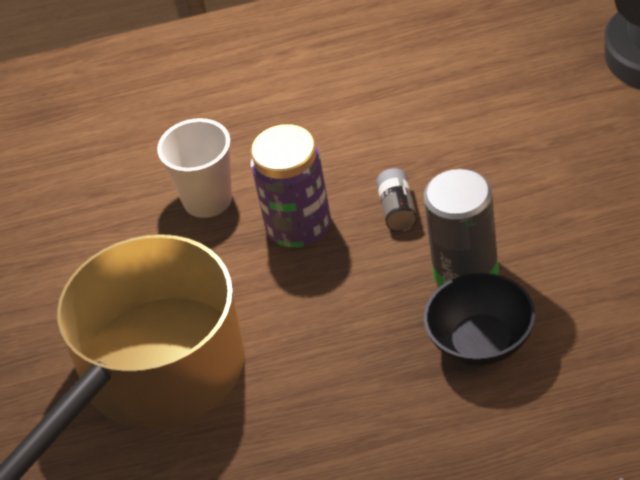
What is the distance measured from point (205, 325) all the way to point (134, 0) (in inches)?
67.62

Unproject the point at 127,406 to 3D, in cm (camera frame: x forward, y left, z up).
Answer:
(170.6, 18.4, -15.9)

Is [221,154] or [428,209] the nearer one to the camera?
[428,209]

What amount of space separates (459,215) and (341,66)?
0.400 m

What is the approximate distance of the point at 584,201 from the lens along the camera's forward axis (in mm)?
1856

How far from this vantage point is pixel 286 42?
208.4 cm

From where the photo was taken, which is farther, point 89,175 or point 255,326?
point 89,175

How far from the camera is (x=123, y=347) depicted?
5.897 feet

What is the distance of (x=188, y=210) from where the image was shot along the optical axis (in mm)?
1912

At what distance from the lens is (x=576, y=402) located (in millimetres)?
1685

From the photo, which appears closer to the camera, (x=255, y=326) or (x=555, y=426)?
(x=555, y=426)

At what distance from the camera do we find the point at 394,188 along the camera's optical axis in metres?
1.857

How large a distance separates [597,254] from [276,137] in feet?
1.134

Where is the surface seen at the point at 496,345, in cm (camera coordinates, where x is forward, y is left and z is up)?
(173.8, -17.2, -10.3)

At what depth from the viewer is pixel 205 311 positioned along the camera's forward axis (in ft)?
5.957

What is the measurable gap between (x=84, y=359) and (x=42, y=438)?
104 mm

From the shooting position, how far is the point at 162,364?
5.438ft
